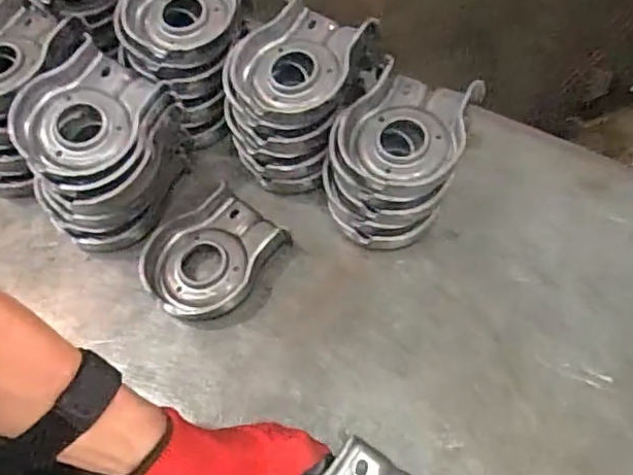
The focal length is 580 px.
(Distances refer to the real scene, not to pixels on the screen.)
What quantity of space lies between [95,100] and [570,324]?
17.85 inches

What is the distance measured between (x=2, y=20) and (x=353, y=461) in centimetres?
51.7

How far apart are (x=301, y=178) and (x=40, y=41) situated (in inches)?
10.74

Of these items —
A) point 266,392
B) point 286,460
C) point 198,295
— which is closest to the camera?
point 286,460

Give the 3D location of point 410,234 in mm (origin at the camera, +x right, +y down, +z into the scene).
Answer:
(84, -3, 510)

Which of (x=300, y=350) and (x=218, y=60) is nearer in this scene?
(x=300, y=350)

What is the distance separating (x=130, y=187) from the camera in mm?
515

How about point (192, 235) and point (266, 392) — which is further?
point (192, 235)

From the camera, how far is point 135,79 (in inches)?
21.60

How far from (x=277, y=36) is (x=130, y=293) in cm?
27.4

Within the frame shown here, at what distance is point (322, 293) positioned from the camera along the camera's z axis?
1.684ft

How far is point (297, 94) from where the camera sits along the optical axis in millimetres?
515

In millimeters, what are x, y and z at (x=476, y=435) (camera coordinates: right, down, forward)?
(122, 151, 429)

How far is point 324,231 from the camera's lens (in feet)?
1.797

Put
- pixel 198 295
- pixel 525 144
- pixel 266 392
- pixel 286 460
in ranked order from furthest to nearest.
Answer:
1. pixel 525 144
2. pixel 198 295
3. pixel 266 392
4. pixel 286 460

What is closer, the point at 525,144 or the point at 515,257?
the point at 515,257

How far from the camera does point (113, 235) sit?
0.544 m

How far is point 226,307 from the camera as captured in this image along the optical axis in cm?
51.1

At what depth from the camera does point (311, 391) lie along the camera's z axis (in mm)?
463

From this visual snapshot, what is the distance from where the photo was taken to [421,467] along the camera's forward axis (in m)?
0.423

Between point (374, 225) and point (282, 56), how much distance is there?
0.574ft

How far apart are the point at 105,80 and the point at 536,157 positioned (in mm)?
413

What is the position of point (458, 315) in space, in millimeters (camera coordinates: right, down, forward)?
(119, 66, 477)
